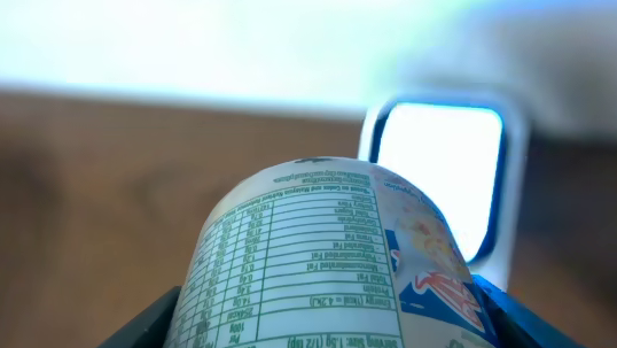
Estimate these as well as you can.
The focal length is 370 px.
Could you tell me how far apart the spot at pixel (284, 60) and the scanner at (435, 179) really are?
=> 17.2 centimeters.
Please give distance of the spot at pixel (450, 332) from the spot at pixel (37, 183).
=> 48.6 centimeters.
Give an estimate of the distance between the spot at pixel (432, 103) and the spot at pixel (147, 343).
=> 19.9 centimeters.
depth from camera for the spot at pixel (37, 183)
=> 42.0 centimeters.
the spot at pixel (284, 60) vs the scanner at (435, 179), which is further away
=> The spot at pixel (284, 60).
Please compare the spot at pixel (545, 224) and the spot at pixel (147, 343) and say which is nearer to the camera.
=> The spot at pixel (147, 343).
